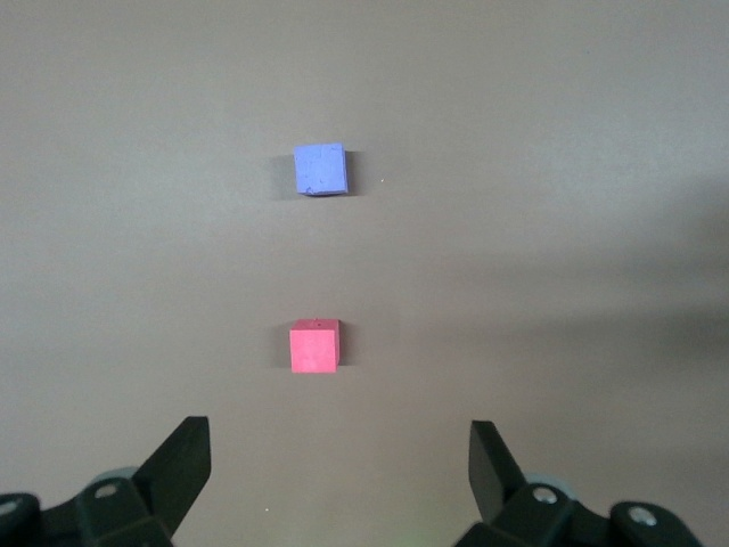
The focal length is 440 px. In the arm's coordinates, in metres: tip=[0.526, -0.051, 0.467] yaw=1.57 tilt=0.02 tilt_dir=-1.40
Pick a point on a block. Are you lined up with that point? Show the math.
Block: pixel (312, 336)
Where the gripper would land: (368, 291)
Gap right in the picture ≈ -0.074 m
Gap up in the picture ≈ -0.053 m
Picture right, in the arm's axes = (cos(yaw), sin(yaw)) = (cos(1.57), sin(1.57)) = (0.001, 1.000)
Picture up, in the arm's axes = (-sin(yaw), cos(yaw)) = (-1.000, 0.001)
Move = gap right × picture right + gap up × picture up = -0.074 × (0.001, 1.000) + (-0.053) × (-1.000, 0.001) = (0.053, -0.074) m
New position = tip + move = (0.526, -0.051) + (0.053, -0.074) = (0.579, -0.125) m
Length of the move = √(0.053² + (-0.074)²) = 0.091 m
Lined up (within 0.02 m)? 0.091 ≥ 0.02, so no
